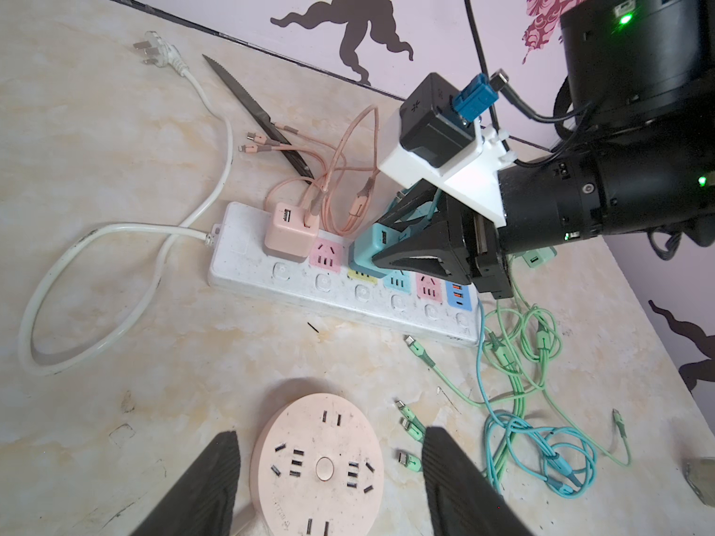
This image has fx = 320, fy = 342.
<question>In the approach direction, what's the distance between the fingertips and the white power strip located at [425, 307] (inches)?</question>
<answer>8.9 inches</answer>
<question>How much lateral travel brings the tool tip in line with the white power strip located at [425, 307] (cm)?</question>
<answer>right 10.6 centimeters</answer>
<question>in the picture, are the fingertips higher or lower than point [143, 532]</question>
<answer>higher</answer>
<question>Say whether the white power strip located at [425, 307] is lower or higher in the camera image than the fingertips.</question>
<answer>higher</answer>
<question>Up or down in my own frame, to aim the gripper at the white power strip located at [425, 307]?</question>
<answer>down</answer>
